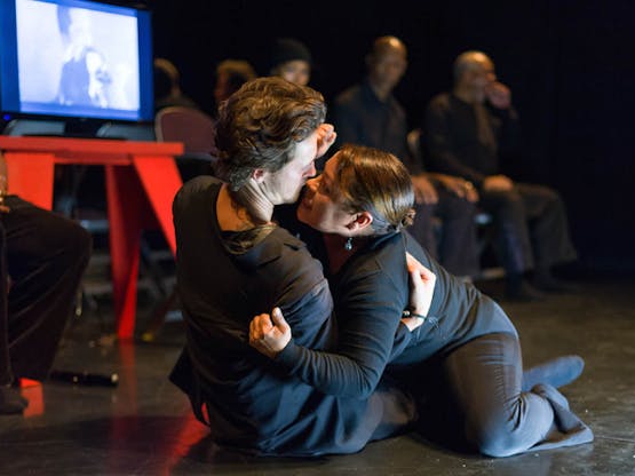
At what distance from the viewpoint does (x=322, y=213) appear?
1.69 m

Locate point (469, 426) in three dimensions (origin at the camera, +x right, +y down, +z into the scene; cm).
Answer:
(34, 42, 182)

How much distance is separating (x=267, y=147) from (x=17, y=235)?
1076 millimetres

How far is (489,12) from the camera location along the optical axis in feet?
17.7

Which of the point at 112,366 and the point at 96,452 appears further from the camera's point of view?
the point at 112,366

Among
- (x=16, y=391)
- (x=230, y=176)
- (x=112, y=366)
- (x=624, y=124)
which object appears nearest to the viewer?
(x=230, y=176)

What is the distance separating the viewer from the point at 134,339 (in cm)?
314

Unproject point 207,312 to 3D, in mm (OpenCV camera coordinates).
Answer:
(-230, 157, 1709)

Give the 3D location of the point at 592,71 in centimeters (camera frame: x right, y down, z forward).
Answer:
(177, -107, 529)

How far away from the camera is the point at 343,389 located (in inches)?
63.6

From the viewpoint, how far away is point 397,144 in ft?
13.9

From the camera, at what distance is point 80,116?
2.61 metres

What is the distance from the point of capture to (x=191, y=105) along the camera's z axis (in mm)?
4300

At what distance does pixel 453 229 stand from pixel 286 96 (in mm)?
2653

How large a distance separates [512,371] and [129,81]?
1.62 meters

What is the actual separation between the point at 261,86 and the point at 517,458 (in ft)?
3.22

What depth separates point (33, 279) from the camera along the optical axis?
2304 mm

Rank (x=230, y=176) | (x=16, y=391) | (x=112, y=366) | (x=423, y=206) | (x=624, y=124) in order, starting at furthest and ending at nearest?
(x=624, y=124) → (x=423, y=206) → (x=112, y=366) → (x=16, y=391) → (x=230, y=176)

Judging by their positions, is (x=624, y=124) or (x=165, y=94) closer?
(x=165, y=94)

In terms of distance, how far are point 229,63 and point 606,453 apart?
270cm

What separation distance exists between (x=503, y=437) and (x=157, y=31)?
387 centimetres

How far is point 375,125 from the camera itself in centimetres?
415
